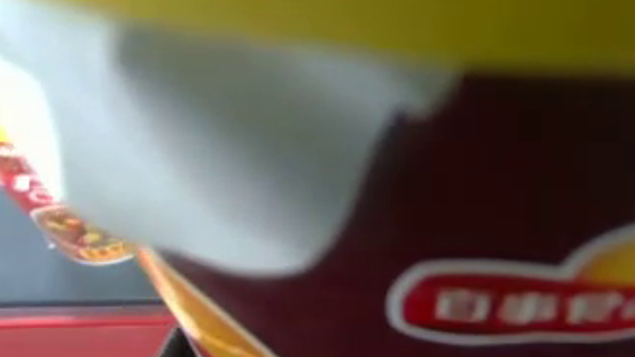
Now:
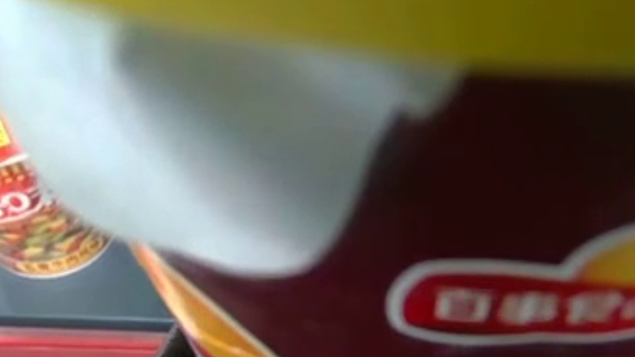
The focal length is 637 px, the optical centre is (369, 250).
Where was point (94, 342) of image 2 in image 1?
[152, 319]
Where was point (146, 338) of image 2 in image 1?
hidden
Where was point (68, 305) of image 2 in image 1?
[128, 287]
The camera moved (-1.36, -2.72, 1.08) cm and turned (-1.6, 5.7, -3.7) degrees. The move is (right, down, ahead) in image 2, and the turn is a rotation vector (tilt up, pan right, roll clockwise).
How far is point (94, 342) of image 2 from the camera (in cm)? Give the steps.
Match in image 1: (152, 319)
Lens distortion: small
Corrected for the turn = (152, 319) rotated by (1.6, -5.7, 3.7) degrees = (76, 287)
Parallax in y = 287 - 342 = -55 px
Pixels from centre = 287 - 250 = 37 px
Depth = (focal length * move down - pixels from centre * move ahead) / parallax = (637 * (-2.72) - 37 * 1.08) / (-55) = (-1732.64 - 39.96) / (-55) = -1772.6 / (-55) = 32.2 cm
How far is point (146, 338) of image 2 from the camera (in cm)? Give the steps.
Match in image 1: hidden, so can't triangulate
Depth by eye ≈ 32.3 cm
